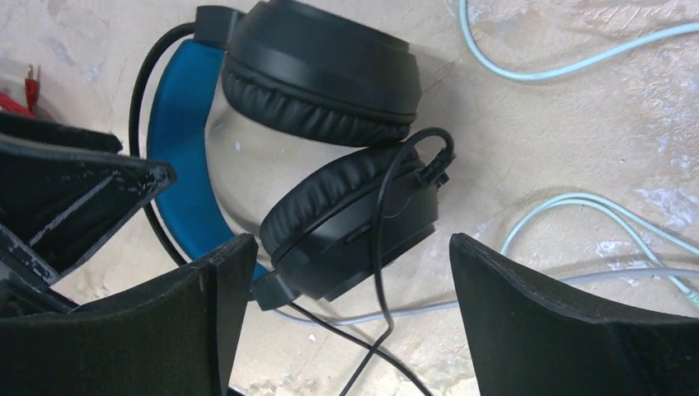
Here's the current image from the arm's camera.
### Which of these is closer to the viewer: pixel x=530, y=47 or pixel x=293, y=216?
pixel x=293, y=216

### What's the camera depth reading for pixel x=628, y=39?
about 18.5 cm

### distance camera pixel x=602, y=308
about 7.3 cm

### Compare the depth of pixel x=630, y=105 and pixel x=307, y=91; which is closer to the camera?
pixel x=307, y=91

